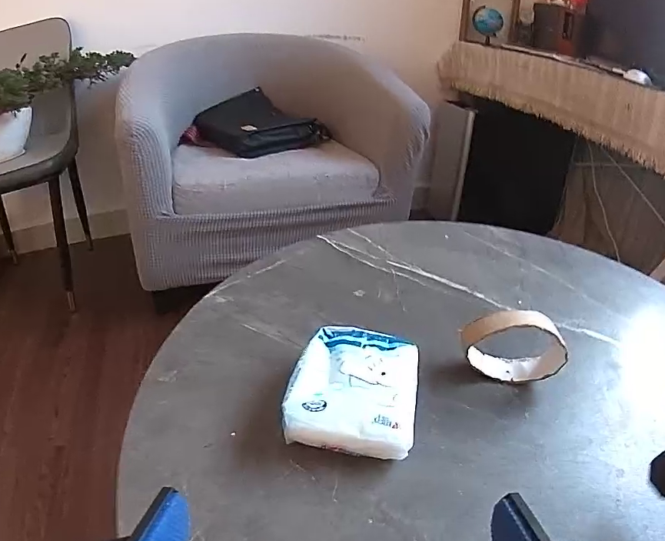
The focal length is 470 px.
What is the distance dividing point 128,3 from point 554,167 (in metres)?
1.548

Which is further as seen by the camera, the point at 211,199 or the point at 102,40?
the point at 102,40

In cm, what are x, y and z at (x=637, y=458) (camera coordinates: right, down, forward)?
(16.3, 9.0, 19.8)

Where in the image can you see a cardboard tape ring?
[514, 347]

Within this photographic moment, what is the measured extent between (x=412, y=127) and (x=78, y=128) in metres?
1.046

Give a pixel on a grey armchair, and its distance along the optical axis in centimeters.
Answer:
(264, 162), 110.0 centimeters

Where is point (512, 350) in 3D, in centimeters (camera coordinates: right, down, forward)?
(11.0, 4.6, 27.2)

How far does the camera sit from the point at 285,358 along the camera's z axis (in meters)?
0.254

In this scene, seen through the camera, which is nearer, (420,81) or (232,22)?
(232,22)

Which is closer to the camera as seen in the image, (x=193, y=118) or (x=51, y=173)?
(x=51, y=173)

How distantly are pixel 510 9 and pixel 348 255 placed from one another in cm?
167.6

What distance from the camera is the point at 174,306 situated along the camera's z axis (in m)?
1.197

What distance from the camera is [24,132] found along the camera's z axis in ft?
3.551

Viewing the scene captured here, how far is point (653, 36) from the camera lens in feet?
3.771

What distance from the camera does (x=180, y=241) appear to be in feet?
3.363

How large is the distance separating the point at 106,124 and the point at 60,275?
508 mm

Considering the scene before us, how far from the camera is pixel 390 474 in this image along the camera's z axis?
7.44 inches

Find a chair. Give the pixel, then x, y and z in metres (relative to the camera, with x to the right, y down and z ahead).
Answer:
(3, 170), at (-0.821, -0.302, 0.977)

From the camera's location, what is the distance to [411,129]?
1.061m

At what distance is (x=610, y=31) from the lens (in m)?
1.340
